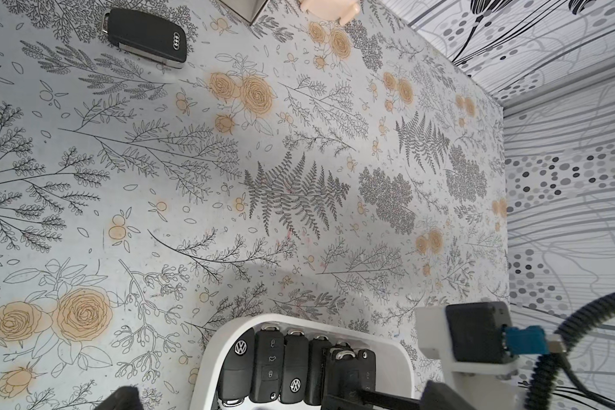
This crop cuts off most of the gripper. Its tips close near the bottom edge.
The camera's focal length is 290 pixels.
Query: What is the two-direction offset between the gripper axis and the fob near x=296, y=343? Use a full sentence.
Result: To line the gripper up with the fob near x=296, y=343 in its own frame, it should move 2.1 cm to the right and 15.4 cm down.
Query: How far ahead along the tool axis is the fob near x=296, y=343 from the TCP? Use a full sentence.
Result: The forward offset of the fob near x=296, y=343 from the gripper's fingertips along the gripper's axis is 16.6 cm.
